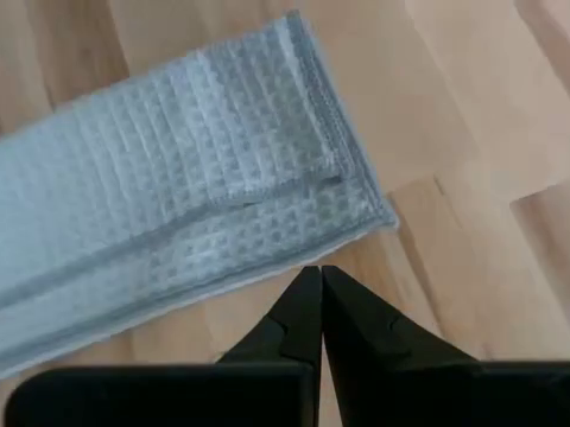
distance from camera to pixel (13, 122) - 0.194 m.
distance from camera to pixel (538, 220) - 0.153 m.
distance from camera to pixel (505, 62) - 0.169 m.
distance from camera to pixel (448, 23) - 0.176 m.
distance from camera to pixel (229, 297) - 0.162 m.
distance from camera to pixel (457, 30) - 0.175 m.
